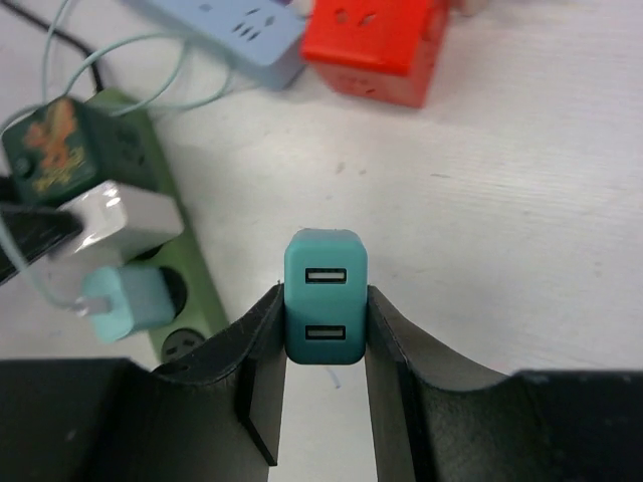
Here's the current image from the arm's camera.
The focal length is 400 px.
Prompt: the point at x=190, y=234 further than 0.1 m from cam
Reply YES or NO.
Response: YES

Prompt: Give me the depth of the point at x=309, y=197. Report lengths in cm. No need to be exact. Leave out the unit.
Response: 26

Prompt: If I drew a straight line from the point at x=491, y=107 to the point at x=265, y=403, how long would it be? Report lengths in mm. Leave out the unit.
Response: 204

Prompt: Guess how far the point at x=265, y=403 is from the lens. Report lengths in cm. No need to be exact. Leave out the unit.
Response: 9

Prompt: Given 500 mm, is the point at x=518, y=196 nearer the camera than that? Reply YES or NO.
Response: YES

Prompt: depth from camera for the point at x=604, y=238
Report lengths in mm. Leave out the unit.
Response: 207

